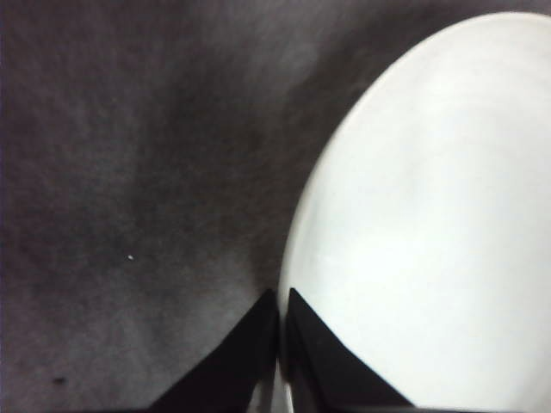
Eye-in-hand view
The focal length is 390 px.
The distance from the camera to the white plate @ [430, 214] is 149 mm.
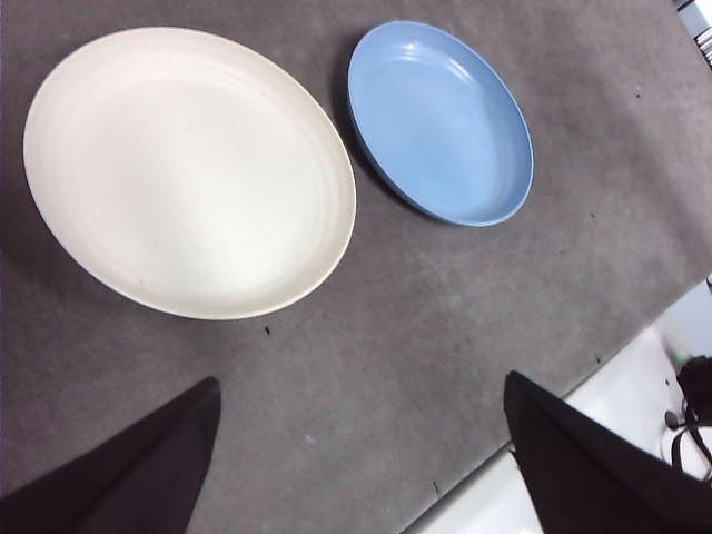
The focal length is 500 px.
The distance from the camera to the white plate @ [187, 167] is 335 mm.
